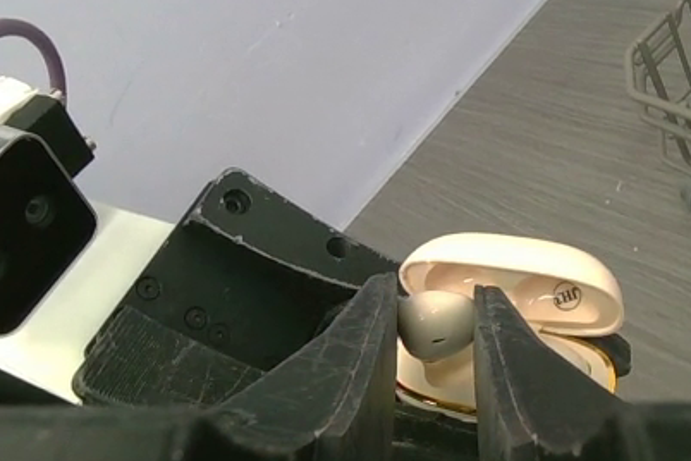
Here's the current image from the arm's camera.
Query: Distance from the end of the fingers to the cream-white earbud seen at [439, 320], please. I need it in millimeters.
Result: around 6 millimeters
